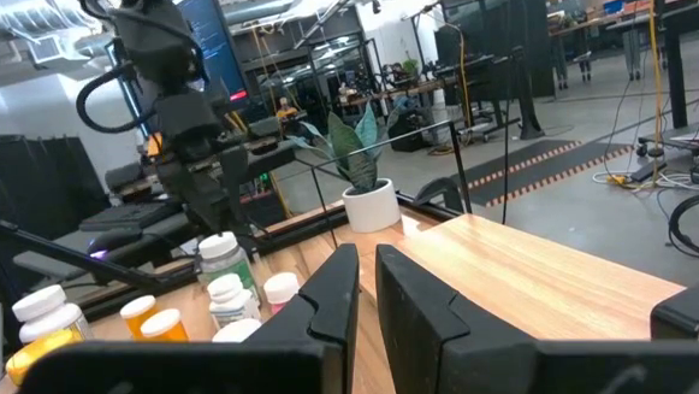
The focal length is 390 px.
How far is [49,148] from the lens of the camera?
393.4cm

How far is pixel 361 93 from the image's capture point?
15.980 ft

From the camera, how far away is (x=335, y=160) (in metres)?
0.668

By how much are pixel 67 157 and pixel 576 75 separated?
607.2 cm

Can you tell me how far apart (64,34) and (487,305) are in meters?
4.976

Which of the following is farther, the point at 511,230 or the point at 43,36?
the point at 43,36

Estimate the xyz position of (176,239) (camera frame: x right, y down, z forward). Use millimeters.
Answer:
(-415, 101, 913)

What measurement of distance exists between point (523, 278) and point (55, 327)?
527mm

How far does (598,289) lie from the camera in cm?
33.6

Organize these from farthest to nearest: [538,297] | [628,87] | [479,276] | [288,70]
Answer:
[288,70]
[628,87]
[479,276]
[538,297]

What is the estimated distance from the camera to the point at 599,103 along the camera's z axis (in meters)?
4.265

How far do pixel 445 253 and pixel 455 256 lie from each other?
0.015m

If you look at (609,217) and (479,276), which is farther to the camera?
(609,217)

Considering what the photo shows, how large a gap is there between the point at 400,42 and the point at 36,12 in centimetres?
379.4

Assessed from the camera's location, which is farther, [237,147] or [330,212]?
[330,212]

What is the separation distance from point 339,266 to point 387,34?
523.3 centimetres

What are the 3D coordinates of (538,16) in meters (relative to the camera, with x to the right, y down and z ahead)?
(1.762, -1.687, 3.657)

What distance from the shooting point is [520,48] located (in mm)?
3560

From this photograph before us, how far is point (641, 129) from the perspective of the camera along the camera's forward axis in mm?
3150

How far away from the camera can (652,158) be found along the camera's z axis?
8.437ft

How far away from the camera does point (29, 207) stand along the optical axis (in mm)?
3368

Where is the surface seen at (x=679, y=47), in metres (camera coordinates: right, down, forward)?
(1.889, -0.857, 2.284)

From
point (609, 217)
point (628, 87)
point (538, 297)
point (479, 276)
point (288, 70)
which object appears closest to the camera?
point (538, 297)
